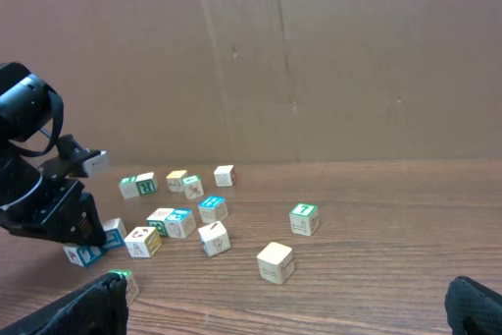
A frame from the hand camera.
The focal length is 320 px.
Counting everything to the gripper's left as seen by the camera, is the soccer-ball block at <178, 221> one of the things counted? Yes
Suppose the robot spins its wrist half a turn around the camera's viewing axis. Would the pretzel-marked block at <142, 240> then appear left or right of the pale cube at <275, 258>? Right
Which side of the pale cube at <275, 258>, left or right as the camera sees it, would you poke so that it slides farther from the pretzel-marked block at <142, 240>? Left
